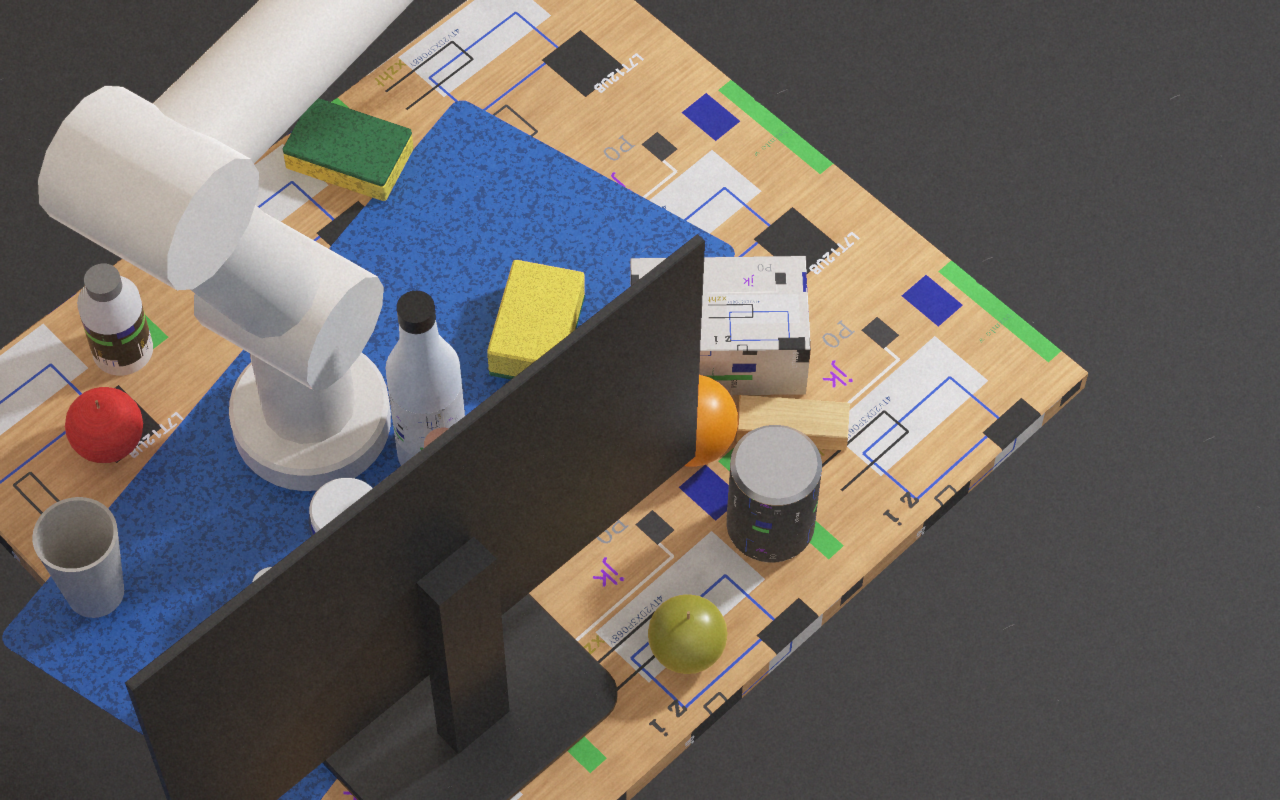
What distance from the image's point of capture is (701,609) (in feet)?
7.553

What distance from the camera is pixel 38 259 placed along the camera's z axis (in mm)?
3548

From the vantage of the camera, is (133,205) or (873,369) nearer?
(133,205)

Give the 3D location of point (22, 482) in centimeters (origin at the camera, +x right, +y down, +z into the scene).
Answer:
(-52.1, 7.0, 242.2)

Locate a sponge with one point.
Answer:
(533, 315)

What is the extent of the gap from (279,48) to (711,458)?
573mm

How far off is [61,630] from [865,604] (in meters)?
1.213

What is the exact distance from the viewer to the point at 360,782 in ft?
7.467

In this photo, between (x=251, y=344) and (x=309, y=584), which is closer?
(x=309, y=584)

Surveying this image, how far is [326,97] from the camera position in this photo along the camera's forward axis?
3674 millimetres

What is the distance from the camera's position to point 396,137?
2565 mm

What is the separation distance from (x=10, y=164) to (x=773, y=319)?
152.3 centimetres

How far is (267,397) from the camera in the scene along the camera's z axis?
7.732 feet

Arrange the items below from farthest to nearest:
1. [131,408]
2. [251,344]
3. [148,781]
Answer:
[148,781], [131,408], [251,344]

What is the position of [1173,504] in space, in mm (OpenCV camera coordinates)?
(629, 123, 3384)

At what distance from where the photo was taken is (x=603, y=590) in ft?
7.789

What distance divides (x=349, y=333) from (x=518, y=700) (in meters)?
0.326

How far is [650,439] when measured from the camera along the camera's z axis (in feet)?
7.245

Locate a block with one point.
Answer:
[798,416]
